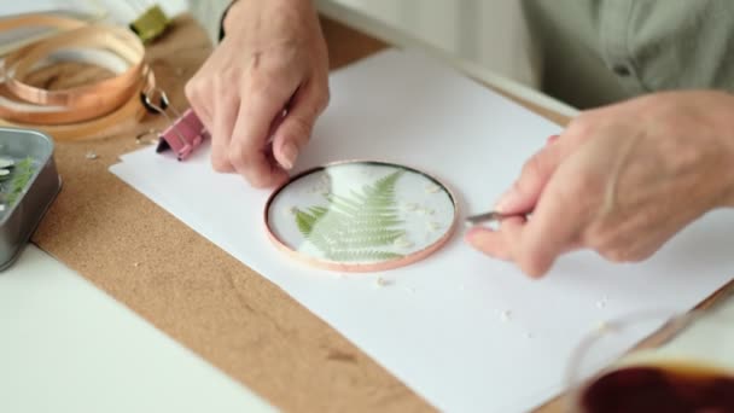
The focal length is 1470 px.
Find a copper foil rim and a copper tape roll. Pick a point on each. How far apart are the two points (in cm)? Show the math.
Copper foil rim: pixel (360, 266), depth: about 77.3 cm
Copper tape roll: pixel (73, 41), depth: about 96.9 cm
Difference across the image: about 23.7 cm
Depth difference = 96.9 - 77.3 = 19.6 cm
Straight-line distance = sqrt(difference across the image^2 + depth difference^2) = sqrt(23.7^2 + 19.6^2) = 30.8 cm
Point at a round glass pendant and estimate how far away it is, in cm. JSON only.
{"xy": [361, 216], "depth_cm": 80.9}
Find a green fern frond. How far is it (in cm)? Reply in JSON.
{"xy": [355, 222], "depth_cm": 80.5}
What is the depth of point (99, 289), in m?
0.778
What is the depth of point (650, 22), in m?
0.910
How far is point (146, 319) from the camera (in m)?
0.756
